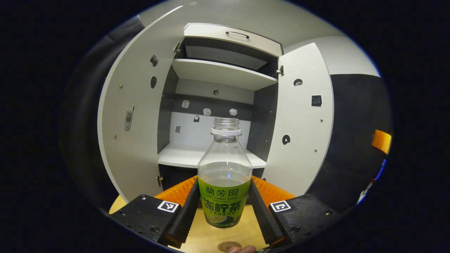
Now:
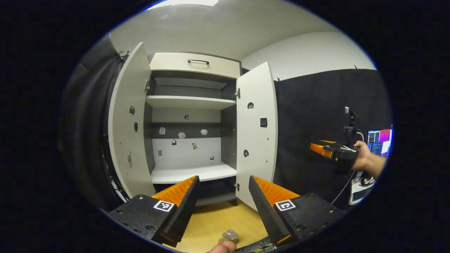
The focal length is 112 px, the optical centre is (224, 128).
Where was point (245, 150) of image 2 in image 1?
[285, 135]
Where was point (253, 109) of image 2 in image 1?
[302, 86]
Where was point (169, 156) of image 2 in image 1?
[188, 135]
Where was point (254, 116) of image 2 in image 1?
[302, 94]
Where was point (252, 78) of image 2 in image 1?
[299, 55]
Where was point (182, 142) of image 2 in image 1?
[205, 120]
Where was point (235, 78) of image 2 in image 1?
[276, 57]
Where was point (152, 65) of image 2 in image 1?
[185, 32]
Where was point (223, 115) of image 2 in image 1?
[257, 97]
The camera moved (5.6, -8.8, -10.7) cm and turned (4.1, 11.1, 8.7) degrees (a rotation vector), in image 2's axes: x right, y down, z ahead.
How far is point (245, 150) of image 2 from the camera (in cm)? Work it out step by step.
Match in image 1: (285, 135)
Lens distortion: too large to triangulate
Depth ≈ 51.7 cm
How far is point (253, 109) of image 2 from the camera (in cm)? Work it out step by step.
Match in image 1: (302, 86)
Lens distortion: too large to triangulate
Depth ≈ 46.8 cm
